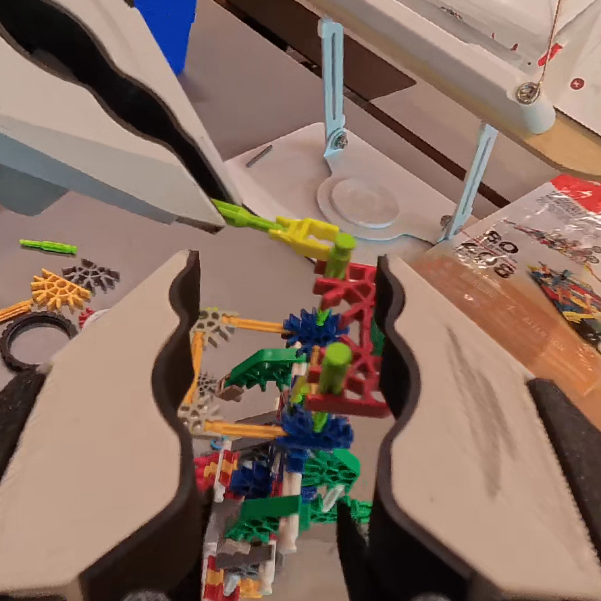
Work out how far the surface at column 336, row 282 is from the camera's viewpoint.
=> ~15.2 centimeters
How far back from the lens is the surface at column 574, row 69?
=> ~29.8 centimeters
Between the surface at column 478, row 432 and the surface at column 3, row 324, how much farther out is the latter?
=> ~25.4 centimeters
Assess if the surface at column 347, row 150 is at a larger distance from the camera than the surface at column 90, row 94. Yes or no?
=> yes
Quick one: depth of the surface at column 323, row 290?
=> ~15.6 centimeters
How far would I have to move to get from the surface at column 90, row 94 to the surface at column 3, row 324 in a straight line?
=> ~24.6 centimeters
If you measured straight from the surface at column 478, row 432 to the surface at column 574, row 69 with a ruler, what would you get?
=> ~28.6 centimeters
